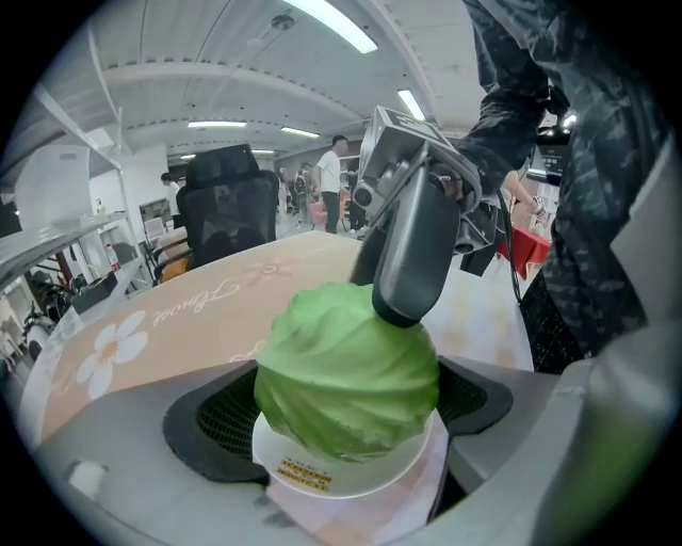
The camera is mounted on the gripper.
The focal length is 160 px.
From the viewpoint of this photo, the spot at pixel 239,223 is 677 millimetres away.
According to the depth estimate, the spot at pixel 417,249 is 67 millimetres from the camera.
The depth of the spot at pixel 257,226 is 719 millimetres.
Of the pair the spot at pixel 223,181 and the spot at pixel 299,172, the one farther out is the spot at pixel 299,172.
